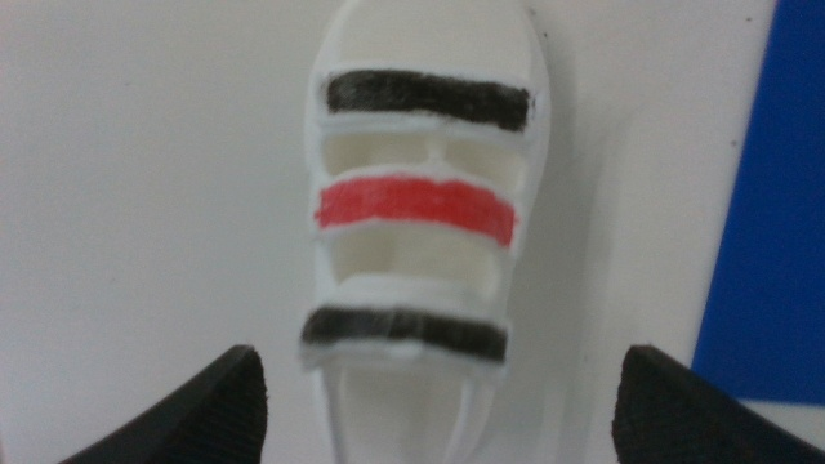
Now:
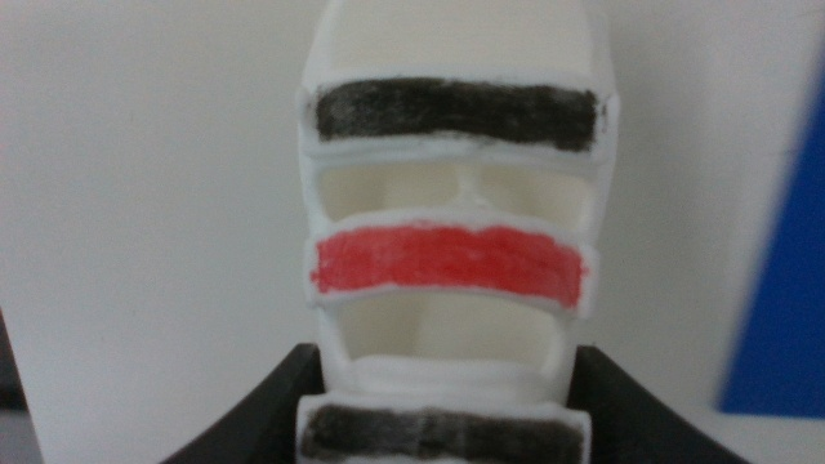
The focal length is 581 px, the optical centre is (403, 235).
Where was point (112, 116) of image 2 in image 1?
[104, 91]
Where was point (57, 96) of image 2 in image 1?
[50, 69]
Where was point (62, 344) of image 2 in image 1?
[34, 318]
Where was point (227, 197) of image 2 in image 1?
[212, 174]
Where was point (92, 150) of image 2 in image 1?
[80, 123]
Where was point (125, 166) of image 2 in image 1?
[113, 141]
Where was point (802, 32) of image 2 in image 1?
[738, 44]
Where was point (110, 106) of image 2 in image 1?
[102, 81]
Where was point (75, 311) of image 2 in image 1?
[50, 284]
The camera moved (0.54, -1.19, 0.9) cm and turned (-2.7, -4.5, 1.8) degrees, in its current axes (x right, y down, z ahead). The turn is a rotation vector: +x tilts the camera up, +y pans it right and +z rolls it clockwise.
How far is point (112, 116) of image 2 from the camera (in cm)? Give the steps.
Same point in image 1: (104, 91)
Lens distortion: small
With the camera's turn undone = (104, 91) rotated by (2.7, 4.5, -1.8) degrees = (152, 76)
Parallax in x = 152 − 112 = 40 px
Pixels from centre = 152 − 403 = -251 px
Depth = (focal length × move right − pixels from centre × move ahead) / parallax = (581 × 0.54 − (-251) × 0.9) / 40 = (313.74 − (-225.9)) / 40 = 539.64 / 40 = 13.5 cm
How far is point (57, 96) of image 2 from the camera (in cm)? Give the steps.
Same point in image 1: (50, 69)
Lens distortion: small
With the camera's turn undone = (50, 69) rotated by (2.7, 4.5, -1.8) degrees = (100, 57)
Parallax in x = 100 − 57 = 43 px
Pixels from centre = 100 − 403 = -303 px
Depth = (focal length × move right − pixels from centre × move ahead) / parallax = (581 × 0.54 − (-303) × 0.9) / 43 = (313.74 − (-272.7)) / 43 = 586.44 / 43 = 13.6 cm
